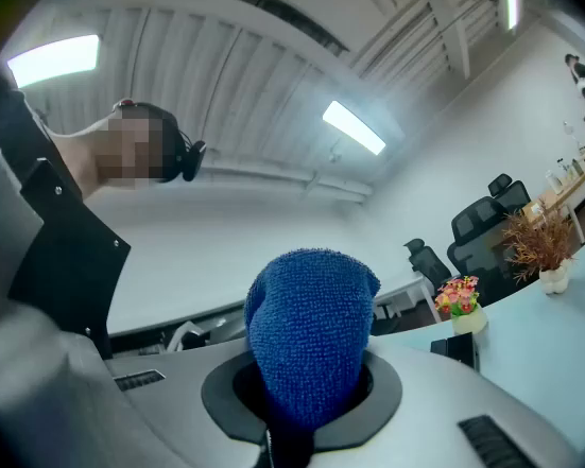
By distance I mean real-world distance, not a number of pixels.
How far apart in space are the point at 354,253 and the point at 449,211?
2.035 metres

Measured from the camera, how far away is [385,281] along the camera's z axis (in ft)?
9.741

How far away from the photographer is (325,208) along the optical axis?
379.6 cm

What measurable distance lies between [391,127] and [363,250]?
2.603 metres

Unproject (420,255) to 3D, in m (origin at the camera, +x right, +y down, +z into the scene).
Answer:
(1.854, 0.288, 1.918)

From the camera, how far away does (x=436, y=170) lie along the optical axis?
2.242m

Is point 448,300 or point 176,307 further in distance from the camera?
point 176,307

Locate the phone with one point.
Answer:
(459, 347)

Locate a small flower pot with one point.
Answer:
[459, 297]

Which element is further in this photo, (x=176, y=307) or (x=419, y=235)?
(x=419, y=235)

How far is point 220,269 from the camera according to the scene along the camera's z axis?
6.066ft

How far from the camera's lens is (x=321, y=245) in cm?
289.8

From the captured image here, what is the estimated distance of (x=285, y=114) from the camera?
1.981 metres

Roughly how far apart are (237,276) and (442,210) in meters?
3.509

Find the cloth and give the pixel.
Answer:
(310, 334)

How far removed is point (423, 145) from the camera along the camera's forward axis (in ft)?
7.834

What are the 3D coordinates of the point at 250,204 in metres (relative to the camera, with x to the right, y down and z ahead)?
(-0.725, -0.509, 2.724)

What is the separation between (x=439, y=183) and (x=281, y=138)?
9.413ft

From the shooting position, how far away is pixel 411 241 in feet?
6.848

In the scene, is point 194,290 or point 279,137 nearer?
point 194,290
